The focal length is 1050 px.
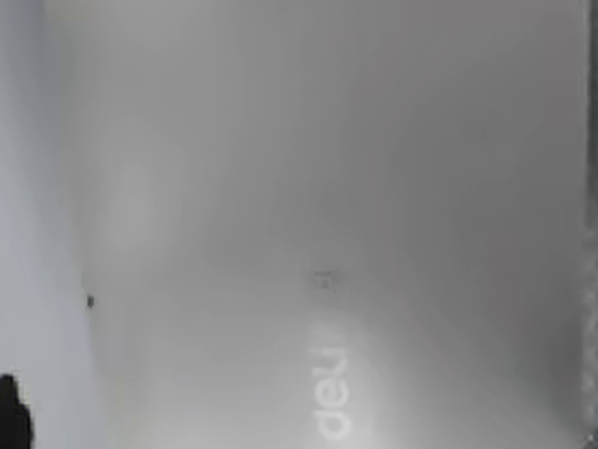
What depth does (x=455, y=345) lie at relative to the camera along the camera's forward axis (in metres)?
0.14

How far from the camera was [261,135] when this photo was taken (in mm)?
130

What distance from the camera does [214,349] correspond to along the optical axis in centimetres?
13.9

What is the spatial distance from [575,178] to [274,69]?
4.0 centimetres

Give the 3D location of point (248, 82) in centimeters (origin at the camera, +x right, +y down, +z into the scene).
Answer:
(-0.6, -1.7, 12.9)

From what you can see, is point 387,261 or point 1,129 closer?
point 387,261

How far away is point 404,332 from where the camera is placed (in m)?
0.14

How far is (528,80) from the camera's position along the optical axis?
0.415 ft

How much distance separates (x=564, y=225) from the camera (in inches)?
5.18

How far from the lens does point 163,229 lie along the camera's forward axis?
0.442 feet

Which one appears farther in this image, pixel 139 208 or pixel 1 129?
pixel 1 129

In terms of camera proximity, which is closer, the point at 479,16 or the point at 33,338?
the point at 479,16

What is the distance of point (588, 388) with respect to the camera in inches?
6.40

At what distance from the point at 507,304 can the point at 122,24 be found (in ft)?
0.20

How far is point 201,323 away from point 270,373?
0.01 m

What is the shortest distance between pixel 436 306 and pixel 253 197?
27mm

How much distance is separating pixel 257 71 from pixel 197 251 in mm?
24

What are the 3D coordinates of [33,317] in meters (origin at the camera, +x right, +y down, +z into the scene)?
(-0.045, 0.016, 0.179)

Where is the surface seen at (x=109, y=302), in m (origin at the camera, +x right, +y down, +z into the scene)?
(-0.025, 0.010, 0.140)

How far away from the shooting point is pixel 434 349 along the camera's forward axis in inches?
5.37
